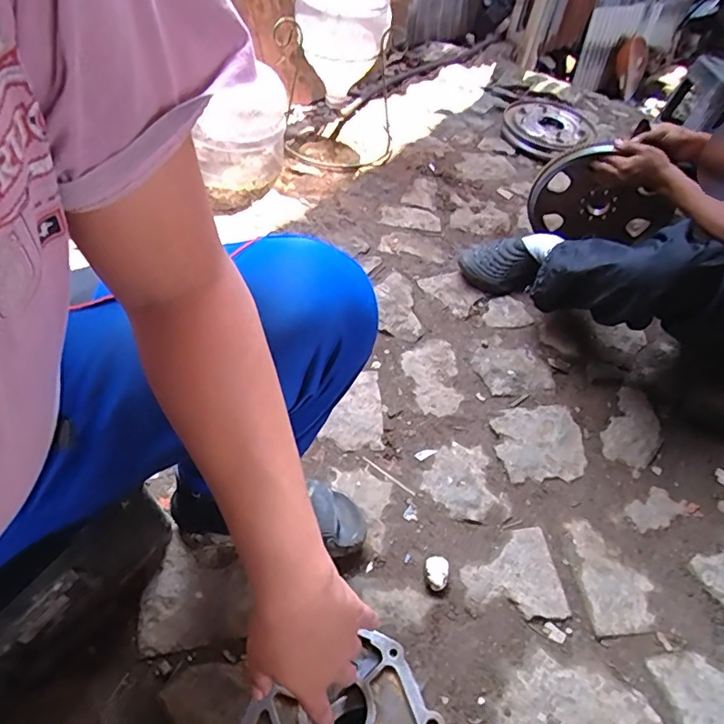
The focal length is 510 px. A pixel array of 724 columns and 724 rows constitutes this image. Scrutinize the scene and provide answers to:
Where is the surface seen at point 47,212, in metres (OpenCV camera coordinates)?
(-0.154, -0.073, 0.251)

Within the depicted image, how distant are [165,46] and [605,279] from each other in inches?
32.21

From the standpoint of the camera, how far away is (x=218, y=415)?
0.358m

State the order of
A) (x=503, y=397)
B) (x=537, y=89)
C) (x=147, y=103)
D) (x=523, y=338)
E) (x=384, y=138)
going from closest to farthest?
(x=147, y=103) → (x=503, y=397) → (x=523, y=338) → (x=384, y=138) → (x=537, y=89)

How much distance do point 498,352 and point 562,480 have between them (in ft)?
0.976

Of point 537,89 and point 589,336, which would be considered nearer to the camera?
point 589,336

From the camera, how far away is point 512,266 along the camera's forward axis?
117.7cm

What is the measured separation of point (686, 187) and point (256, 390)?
3.267ft

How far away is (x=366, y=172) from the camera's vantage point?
1.428 metres

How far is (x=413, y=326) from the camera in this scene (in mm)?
1132

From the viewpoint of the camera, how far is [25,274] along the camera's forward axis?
250mm

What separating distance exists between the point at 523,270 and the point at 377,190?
0.462 m

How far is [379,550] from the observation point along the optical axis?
840mm

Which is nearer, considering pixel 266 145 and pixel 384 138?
pixel 266 145

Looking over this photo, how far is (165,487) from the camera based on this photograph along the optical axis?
0.858 metres

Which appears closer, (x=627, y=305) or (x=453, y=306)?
(x=627, y=305)

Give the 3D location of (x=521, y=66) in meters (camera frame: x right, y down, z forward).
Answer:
(0.630, -1.165, 2.027)

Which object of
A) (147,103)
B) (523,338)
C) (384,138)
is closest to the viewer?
(147,103)

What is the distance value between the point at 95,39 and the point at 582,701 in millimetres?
895

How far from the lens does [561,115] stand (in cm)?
164.4

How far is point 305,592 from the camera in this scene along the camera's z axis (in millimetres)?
369

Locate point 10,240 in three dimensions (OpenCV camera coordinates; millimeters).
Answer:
(-157, -54, 230)

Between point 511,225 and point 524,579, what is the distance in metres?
0.933
